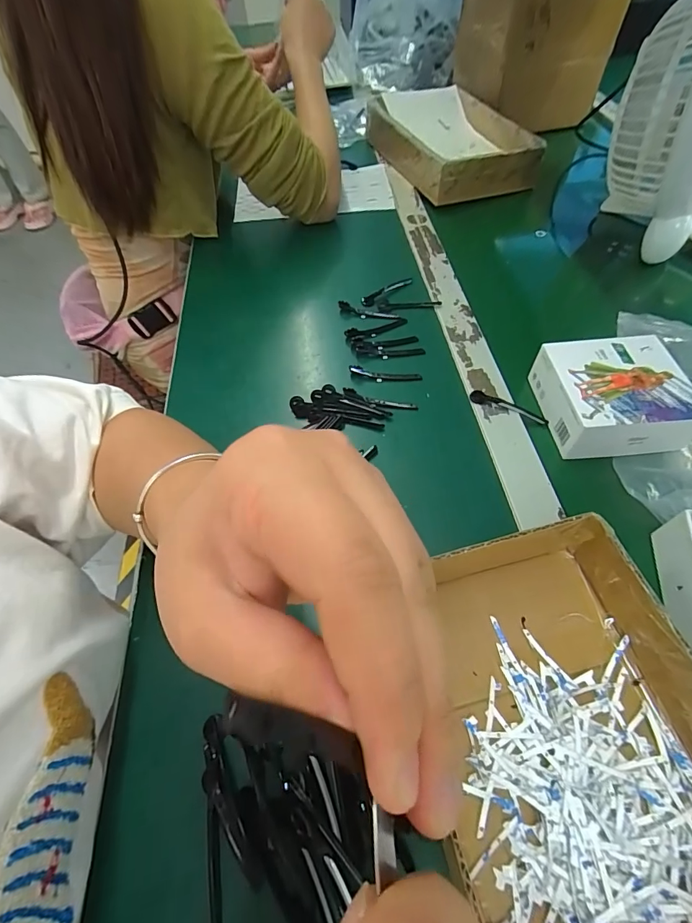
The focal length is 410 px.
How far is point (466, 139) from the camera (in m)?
0.629
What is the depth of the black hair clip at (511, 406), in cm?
39.7
